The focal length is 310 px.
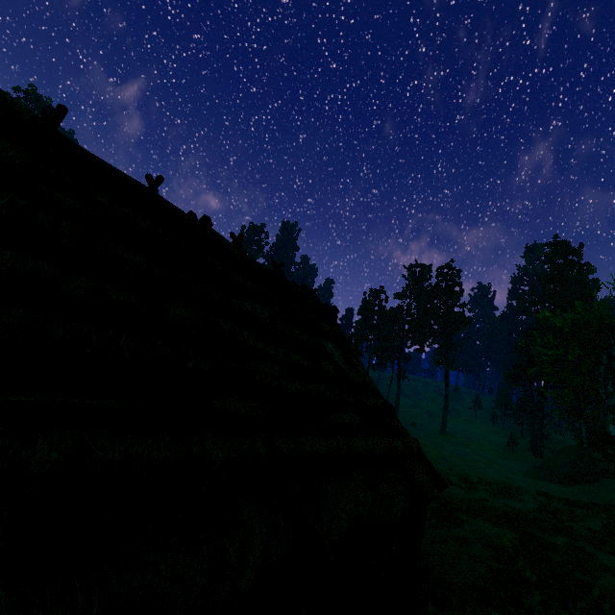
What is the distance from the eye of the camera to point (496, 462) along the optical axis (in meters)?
41.0

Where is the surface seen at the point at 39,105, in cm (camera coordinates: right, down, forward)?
(-6391, -4831, 7344)

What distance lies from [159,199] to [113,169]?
798 mm

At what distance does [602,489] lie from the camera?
31172mm

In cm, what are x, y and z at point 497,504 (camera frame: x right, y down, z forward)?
(1231, 1274, 1994)

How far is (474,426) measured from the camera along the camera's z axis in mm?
73812

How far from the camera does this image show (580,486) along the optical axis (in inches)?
1296

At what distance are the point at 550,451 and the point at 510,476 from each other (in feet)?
120

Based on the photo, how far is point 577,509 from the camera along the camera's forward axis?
949 inches

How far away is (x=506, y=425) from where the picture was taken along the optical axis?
76.7 m

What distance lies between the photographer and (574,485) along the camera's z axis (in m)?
33.4

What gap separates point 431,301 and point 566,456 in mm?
35583

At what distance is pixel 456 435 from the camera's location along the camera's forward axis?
60.9m

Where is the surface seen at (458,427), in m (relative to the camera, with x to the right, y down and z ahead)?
(35.22, 27.84, 71.56)

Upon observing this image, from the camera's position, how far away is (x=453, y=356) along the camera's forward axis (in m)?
62.0
